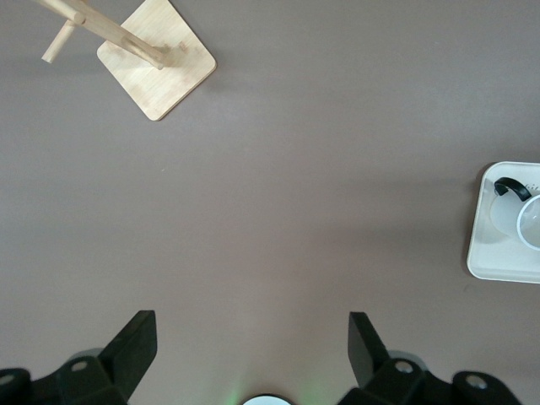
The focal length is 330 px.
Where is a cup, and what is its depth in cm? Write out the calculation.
Position in the image: (515, 214)
Edge pixels: (515, 180), (515, 238)
Span in pixels = 238 - 180 = 58 px
Physical span: about 9.6 cm
Distance from the camera = focal length * physical span / span in pixels = 330 * 9.6 / 58 = 54.6 cm
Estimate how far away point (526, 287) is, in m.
0.617
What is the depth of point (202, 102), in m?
0.597
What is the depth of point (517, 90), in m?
0.554
